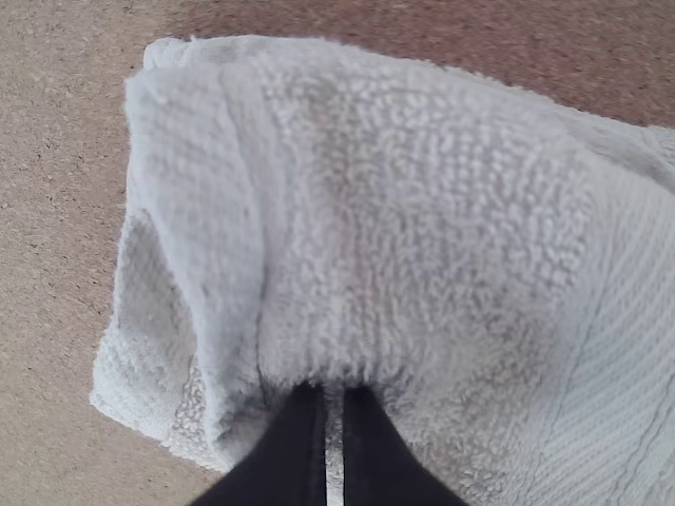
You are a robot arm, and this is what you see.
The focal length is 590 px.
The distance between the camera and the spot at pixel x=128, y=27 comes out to 11.7 centimeters.
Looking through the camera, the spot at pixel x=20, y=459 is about 15.8 centimeters away.
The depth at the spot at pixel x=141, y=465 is 15.5 centimeters.
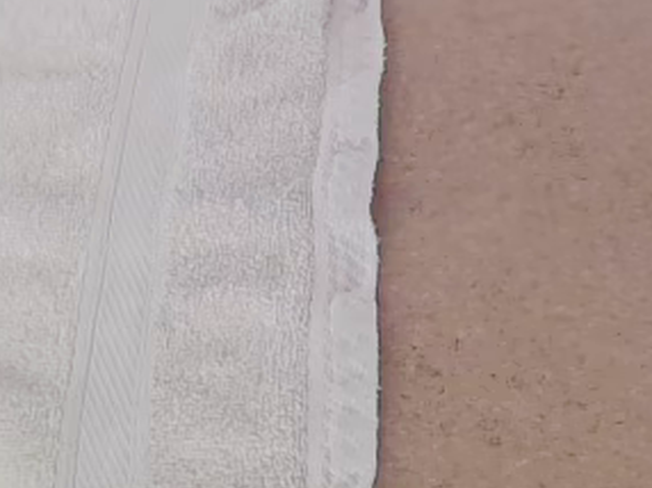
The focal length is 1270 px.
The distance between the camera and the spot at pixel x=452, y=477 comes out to 30.2 centimeters.
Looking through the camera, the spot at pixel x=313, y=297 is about 34.0 centimeters away.
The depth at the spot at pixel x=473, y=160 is 35.1 centimeters.
